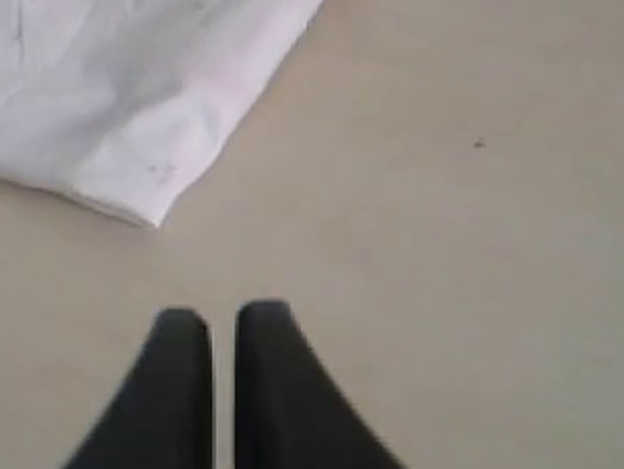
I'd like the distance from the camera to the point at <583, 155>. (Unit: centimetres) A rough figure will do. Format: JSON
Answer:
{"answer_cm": 42}
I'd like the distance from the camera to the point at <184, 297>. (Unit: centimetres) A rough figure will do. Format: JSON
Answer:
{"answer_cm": 42}
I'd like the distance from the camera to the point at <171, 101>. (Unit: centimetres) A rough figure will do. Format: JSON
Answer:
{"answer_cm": 45}
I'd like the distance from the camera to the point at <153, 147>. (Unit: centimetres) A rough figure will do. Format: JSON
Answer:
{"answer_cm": 44}
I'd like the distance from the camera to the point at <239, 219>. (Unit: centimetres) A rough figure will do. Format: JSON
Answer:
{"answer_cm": 44}
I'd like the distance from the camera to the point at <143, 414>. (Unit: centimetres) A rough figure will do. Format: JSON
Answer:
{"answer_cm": 9}
